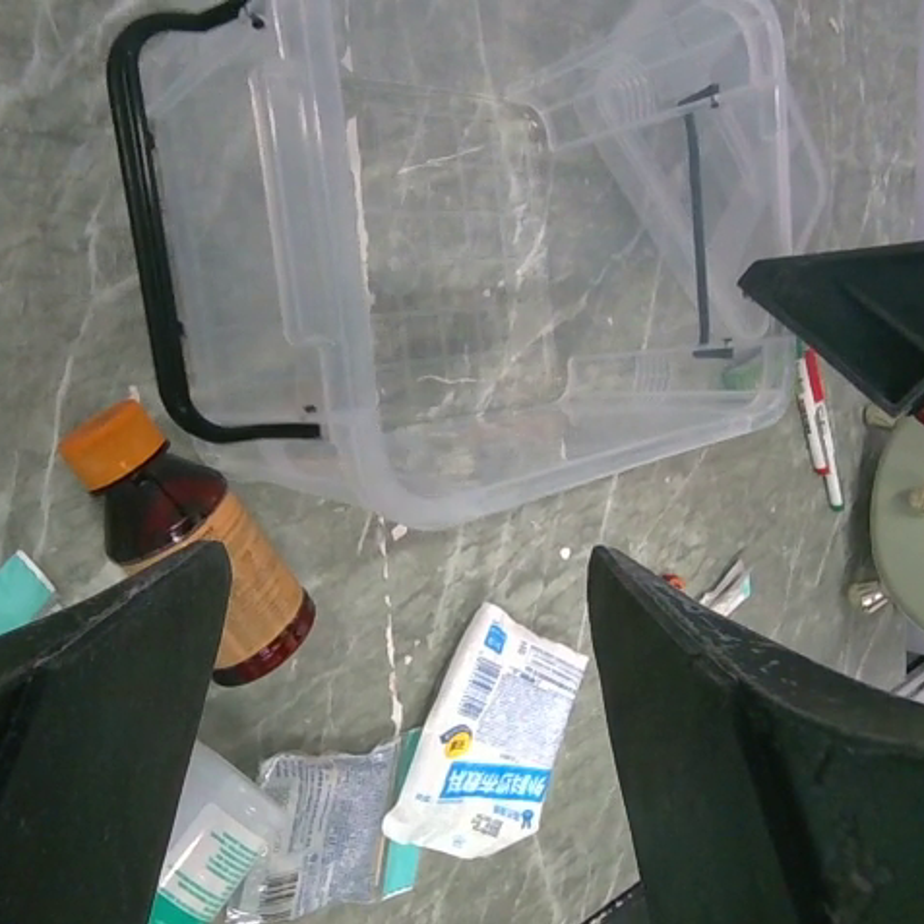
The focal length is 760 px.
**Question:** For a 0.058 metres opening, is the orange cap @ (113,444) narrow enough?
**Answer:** yes

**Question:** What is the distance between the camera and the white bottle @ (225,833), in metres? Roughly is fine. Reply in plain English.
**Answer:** The camera is separated from the white bottle @ (225,833) by 0.25 metres.

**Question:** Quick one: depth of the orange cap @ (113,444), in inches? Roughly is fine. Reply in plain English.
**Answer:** The orange cap @ (113,444) sits 9 inches from the camera.

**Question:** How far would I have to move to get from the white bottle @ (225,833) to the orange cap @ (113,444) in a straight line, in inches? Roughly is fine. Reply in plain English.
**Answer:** As the crow flies, the white bottle @ (225,833) to the orange cap @ (113,444) is 5 inches.

